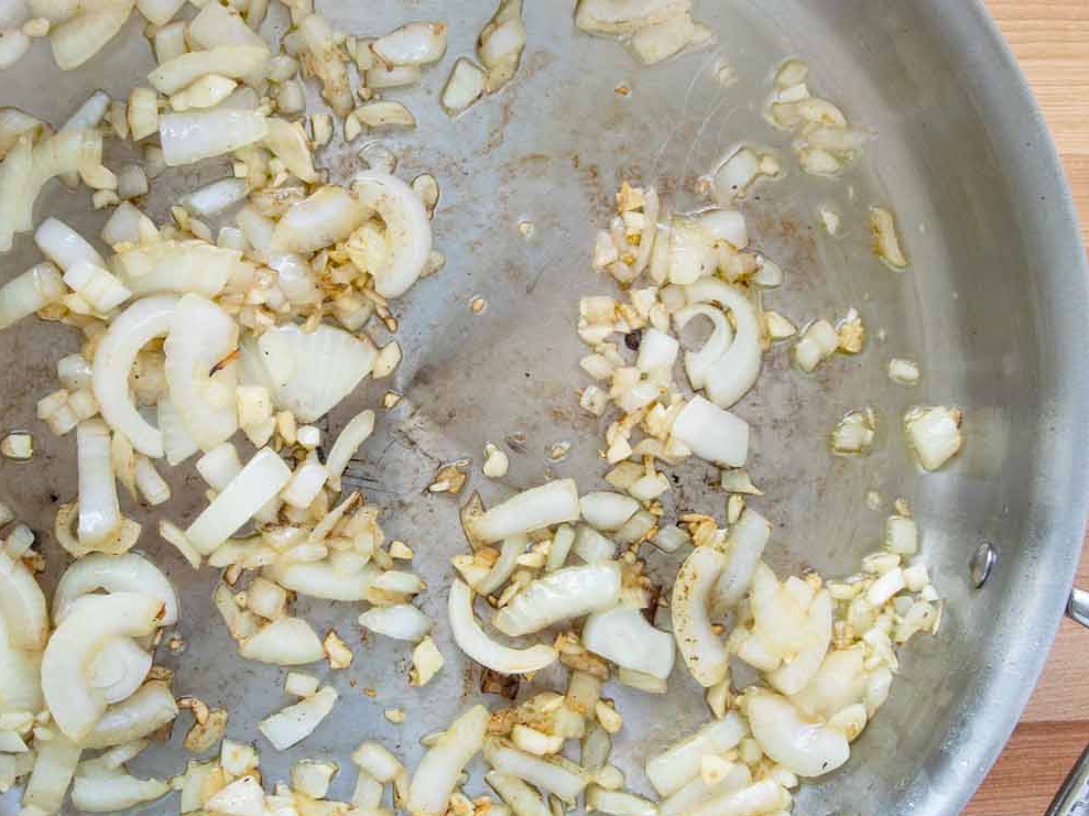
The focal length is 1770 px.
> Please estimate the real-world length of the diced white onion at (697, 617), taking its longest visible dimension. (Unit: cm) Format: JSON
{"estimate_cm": 3.2}
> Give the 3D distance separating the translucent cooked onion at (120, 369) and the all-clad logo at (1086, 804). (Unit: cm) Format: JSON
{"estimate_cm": 23.5}
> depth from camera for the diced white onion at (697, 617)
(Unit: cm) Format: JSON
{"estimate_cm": 41.8}
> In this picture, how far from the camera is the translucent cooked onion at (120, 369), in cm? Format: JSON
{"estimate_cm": 40.5}
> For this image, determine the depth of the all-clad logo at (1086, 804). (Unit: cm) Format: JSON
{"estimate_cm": 38.9}
